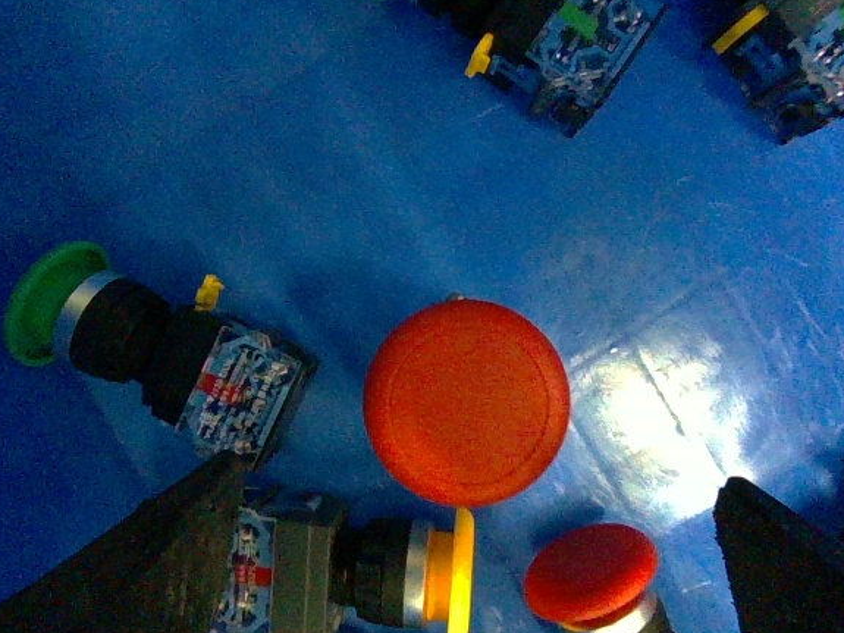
[request] Along the approach vector, what's the offset from the TCP to the yellow button seen at (395, 580) in centimetres? Tell me briefly.
[reply] Around 2.6 cm forward.
[request] To point the jaws dead-on at the yellow button seen at (395, 580), how much should they move horizontally and vertically in the tool frame in centimetres? Tell me briefly.
[reply] That's 1.6 cm to the left and 5.9 cm down.
